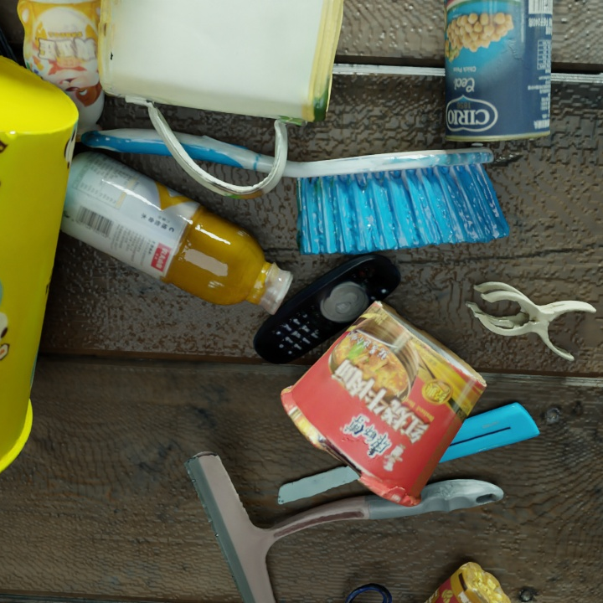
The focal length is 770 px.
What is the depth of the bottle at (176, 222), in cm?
59.6
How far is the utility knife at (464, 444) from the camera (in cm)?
67.3
